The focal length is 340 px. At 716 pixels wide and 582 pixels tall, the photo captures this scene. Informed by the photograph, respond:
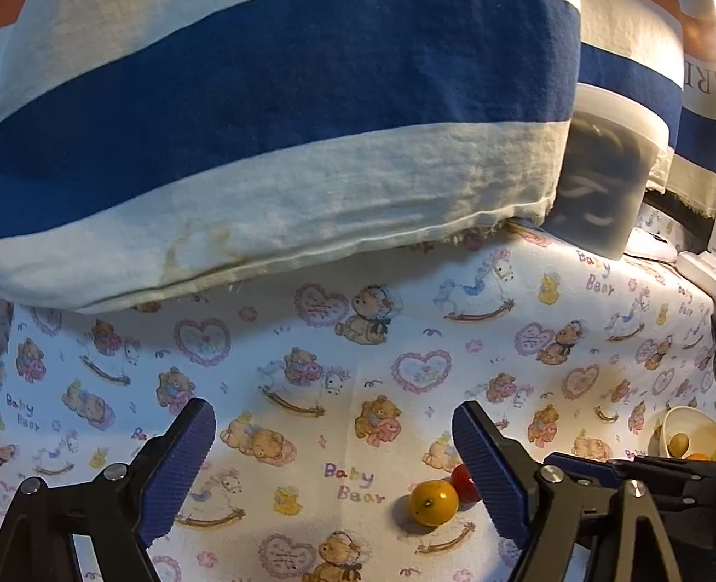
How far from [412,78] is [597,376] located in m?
0.240

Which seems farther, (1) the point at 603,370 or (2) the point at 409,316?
(1) the point at 603,370

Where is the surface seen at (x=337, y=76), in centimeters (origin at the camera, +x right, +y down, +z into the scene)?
(-0.6, -7.6, 10.2)

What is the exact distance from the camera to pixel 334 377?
0.194m

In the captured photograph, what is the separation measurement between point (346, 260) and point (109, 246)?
0.109m

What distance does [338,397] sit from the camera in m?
0.198

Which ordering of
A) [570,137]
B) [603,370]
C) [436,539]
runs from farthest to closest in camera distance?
[603,370] > [570,137] > [436,539]

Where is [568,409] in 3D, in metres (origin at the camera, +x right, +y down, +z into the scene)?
(0.168, 0.089, 0.215)

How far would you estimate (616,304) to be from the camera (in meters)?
0.177

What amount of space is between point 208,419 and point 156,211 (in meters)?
0.078

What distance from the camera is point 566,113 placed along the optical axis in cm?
12.0

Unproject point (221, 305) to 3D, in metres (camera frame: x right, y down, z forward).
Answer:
(-0.075, 0.007, 0.175)

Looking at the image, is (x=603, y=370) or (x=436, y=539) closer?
(x=436, y=539)

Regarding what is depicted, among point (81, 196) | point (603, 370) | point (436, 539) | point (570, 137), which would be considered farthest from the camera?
point (603, 370)

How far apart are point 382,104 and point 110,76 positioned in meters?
0.107

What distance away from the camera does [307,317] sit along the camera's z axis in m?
0.180

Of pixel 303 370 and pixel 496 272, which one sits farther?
pixel 303 370

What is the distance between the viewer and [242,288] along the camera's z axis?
0.172 metres

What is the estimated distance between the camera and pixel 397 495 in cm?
17.1

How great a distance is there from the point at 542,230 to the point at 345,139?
0.155m

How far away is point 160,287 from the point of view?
0.110 meters

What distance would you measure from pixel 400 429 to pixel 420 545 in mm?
79

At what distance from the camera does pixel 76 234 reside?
9.9 centimetres
